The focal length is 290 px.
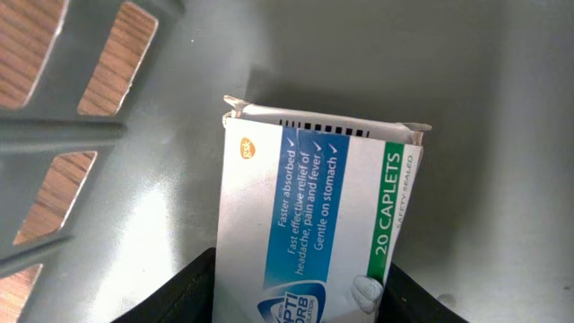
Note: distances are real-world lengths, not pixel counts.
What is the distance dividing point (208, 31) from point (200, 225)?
0.196 ft

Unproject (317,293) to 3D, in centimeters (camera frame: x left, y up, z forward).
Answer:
(-0.7, -3.1, 6.8)

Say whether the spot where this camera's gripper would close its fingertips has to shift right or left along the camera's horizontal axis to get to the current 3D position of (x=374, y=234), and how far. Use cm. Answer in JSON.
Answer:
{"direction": "right", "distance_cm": 2.0}

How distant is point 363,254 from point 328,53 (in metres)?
0.057

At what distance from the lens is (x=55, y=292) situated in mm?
94

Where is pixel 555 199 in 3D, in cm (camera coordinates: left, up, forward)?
(-8.2, -1.2, 8.9)

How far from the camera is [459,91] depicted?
86 millimetres

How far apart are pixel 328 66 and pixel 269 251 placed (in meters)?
0.055

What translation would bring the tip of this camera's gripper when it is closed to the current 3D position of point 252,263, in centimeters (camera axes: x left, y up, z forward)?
(0.8, 1.0, -2.6)

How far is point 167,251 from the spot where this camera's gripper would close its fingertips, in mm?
40

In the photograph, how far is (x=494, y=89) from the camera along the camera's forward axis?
0.085 m

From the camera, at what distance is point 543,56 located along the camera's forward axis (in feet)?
0.272

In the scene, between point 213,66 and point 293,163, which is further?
point 213,66

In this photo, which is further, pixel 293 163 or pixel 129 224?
pixel 129 224

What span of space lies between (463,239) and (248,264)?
0.069m

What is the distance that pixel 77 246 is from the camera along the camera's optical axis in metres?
0.093

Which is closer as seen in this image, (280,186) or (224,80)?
(280,186)

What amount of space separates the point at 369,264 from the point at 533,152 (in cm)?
6.5

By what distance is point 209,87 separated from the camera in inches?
3.46

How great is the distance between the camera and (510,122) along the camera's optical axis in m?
0.086

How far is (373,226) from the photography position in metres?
0.064

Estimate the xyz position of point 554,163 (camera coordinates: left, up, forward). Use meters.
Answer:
(-0.080, 0.000, 0.087)

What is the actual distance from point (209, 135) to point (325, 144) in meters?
0.043

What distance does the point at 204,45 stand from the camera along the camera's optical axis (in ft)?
0.281
